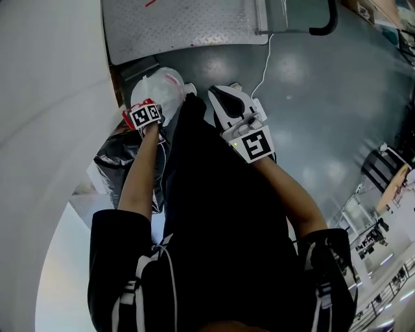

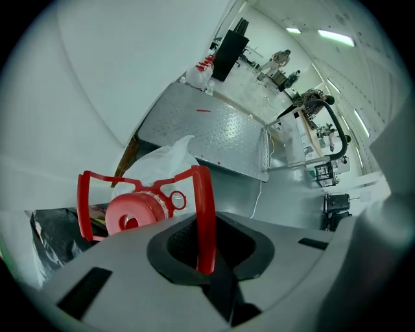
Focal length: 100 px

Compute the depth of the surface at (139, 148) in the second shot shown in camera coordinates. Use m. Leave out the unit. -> 0.624
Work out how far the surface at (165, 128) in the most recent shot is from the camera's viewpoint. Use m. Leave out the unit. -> 0.577
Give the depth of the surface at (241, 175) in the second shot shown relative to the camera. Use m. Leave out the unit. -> 0.910
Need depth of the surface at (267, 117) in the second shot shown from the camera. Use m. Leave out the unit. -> 1.977
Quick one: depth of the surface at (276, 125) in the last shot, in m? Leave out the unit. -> 2.047
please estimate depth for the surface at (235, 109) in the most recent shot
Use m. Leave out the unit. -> 0.855
